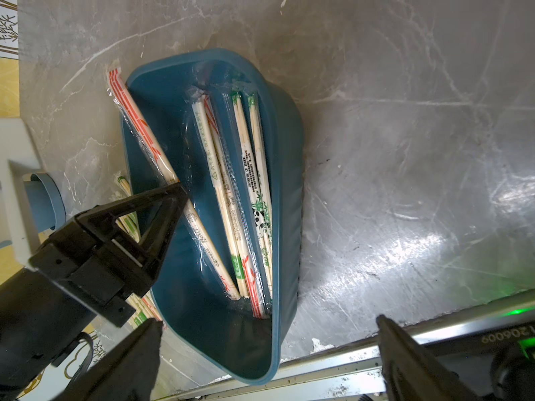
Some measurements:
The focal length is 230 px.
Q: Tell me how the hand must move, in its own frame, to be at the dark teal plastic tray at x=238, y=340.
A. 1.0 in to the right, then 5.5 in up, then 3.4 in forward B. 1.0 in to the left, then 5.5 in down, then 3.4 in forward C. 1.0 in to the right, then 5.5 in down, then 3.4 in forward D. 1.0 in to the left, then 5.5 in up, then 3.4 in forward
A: B. 1.0 in to the left, then 5.5 in down, then 3.4 in forward
